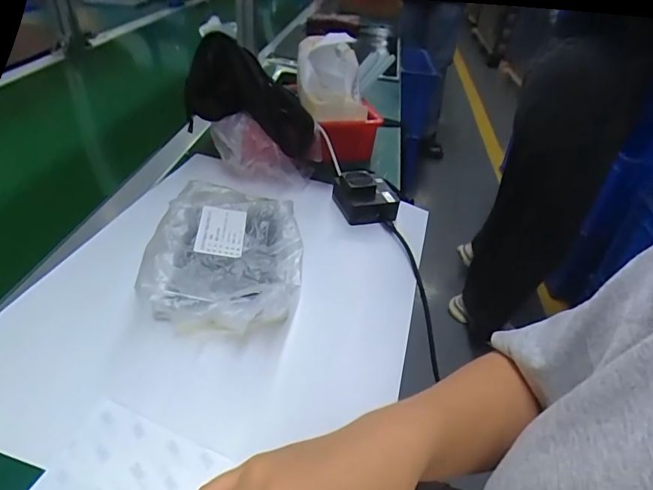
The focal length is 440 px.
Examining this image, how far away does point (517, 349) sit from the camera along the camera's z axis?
12.75 inches

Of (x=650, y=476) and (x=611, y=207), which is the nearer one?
(x=650, y=476)

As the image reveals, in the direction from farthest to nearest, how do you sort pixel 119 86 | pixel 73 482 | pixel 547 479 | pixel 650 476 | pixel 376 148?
pixel 119 86
pixel 376 148
pixel 73 482
pixel 547 479
pixel 650 476

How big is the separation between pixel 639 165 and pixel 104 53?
140.2 centimetres

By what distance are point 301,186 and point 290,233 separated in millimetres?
146

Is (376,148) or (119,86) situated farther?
(119,86)

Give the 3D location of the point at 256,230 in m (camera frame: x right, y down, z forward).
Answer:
(-0.080, -0.017, 0.499)

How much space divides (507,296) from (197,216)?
127.1cm

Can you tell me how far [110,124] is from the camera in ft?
3.970

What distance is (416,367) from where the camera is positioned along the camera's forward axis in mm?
583

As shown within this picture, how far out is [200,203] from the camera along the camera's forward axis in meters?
0.504

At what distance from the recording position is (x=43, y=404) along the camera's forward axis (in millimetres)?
349

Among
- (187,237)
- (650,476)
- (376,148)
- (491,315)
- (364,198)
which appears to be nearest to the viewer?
(650,476)

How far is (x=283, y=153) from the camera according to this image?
61.4 cm

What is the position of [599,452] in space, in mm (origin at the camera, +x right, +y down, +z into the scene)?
(132, 100, 213)

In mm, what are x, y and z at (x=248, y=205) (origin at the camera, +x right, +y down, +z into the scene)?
(-92, -46, 514)

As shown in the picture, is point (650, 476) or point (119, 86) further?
point (119, 86)

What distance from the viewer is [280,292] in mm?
399

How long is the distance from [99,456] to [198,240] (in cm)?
22.1

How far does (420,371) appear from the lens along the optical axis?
1.920 ft

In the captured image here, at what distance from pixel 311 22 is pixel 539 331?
1349 millimetres

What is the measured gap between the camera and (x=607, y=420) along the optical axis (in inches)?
8.58

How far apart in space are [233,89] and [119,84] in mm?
731
